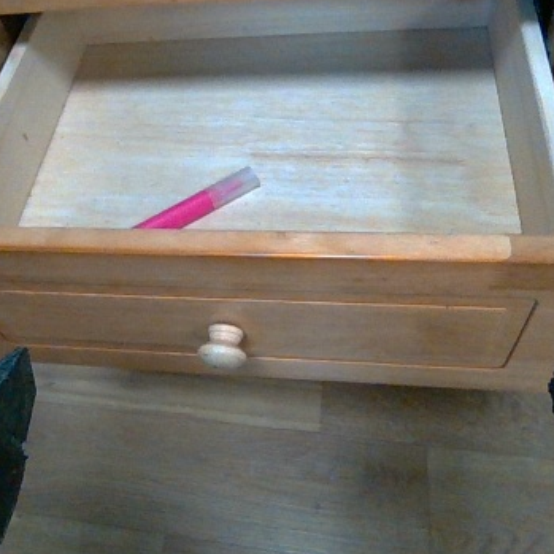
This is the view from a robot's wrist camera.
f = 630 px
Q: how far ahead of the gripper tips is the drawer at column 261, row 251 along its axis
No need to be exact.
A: about 0.16 m
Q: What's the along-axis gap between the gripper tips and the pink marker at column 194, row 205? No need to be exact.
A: about 0.30 m
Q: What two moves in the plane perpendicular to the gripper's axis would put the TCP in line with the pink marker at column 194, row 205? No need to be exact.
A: left: 0.03 m and down: 0.13 m
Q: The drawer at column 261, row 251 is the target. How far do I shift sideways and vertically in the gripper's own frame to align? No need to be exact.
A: right: 0.01 m and down: 0.08 m
